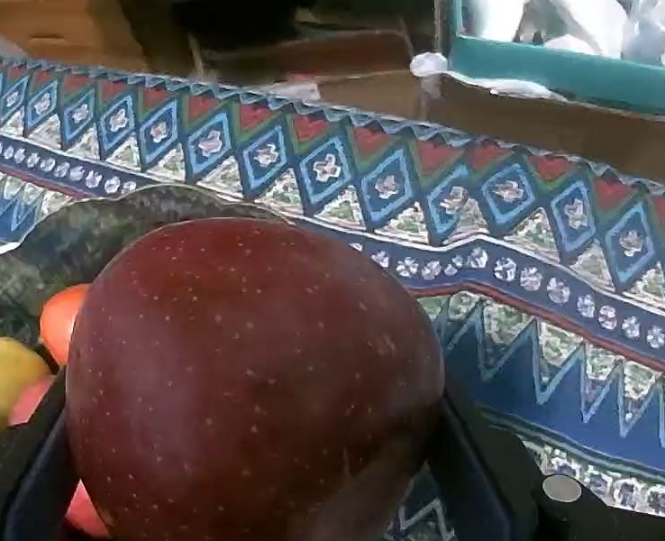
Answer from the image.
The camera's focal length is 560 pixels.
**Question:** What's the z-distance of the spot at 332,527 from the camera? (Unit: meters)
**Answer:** 0.079 m, roughly.

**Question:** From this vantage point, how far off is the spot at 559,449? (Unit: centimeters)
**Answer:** It's roughly 21.1 cm from the lens.

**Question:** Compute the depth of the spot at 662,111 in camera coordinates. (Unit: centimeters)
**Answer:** Somewhere near 36.4 cm.

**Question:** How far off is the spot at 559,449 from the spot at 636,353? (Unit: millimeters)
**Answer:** About 62 mm.

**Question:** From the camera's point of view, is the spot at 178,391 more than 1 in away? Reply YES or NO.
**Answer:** YES

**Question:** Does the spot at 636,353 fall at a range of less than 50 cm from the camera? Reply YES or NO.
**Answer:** YES

